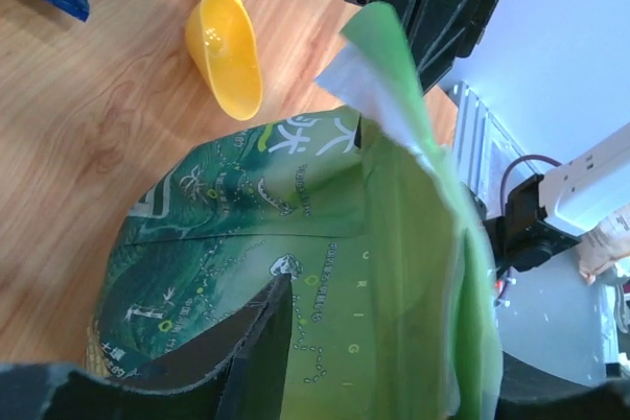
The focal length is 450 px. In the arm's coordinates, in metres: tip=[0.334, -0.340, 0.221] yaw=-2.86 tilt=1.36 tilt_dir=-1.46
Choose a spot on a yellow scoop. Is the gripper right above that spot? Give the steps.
Yellow scoop: at (220, 40)
Going straight down, the gripper lands at: (137, 352)
Error right in the picture ≈ 0.012 m
Error up in the picture ≈ 0.261 m
Picture right, in the arm's axes = (cos(yaw), sin(yaw)) = (cos(-2.86), sin(-2.86)) = (-0.961, -0.278)
Picture up, in the arm's axes = (-sin(yaw), cos(yaw)) = (0.278, -0.961)
Move = error right × picture right + error up × picture up = 0.012 × (-0.961, -0.278) + 0.261 × (0.278, -0.961) = (0.061, -0.254) m
Goal = tip + move = (0.334, -0.340) + (0.061, -0.254) = (0.395, -0.594) m
Distance to move = √(0.061² + (-0.254)²) = 0.261 m
Lined up (within 0.02 m)? 0.261 ≥ 0.02, so no
